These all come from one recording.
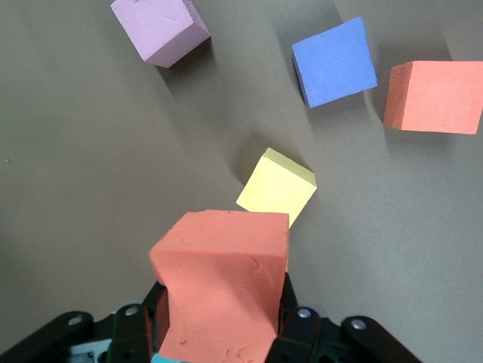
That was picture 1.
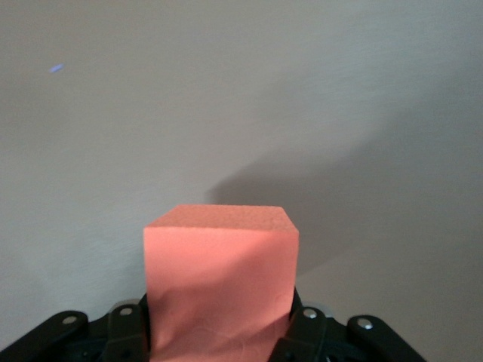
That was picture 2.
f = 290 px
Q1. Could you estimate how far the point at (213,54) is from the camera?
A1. Close to 7.6 in.

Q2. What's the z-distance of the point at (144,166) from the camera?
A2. 7.9 in, roughly.

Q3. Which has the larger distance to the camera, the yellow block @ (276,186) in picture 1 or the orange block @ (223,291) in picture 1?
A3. The yellow block, I'd say.

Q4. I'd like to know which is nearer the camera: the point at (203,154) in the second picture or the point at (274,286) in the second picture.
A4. Closer: the point at (274,286) in the second picture

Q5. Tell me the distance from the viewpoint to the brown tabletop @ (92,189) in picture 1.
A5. The camera is 16.1 in from the brown tabletop @ (92,189) in picture 1.

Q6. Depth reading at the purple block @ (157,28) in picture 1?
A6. The camera is 10.8 in from the purple block @ (157,28) in picture 1.

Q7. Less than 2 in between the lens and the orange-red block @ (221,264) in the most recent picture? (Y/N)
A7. N

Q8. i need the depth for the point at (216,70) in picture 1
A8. The depth is 13.2 in.

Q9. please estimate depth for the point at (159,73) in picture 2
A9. Estimated at 7.7 in.

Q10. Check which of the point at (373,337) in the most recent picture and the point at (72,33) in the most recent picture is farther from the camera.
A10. The point at (72,33) in the most recent picture, I'd say.

